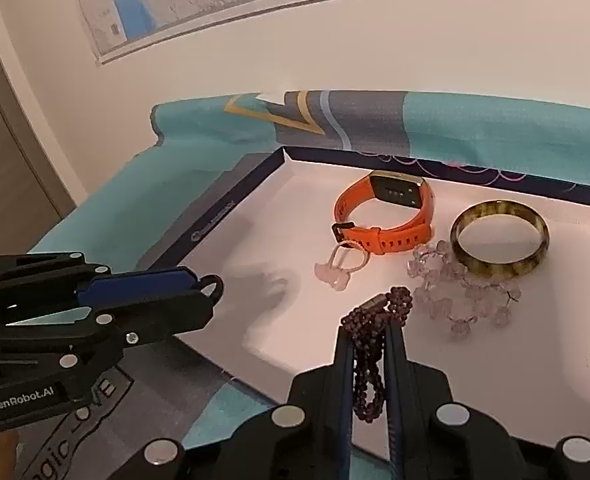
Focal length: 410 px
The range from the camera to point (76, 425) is 236 millimeters.
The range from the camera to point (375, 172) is 285 millimeters.
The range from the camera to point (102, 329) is 143 millimeters.
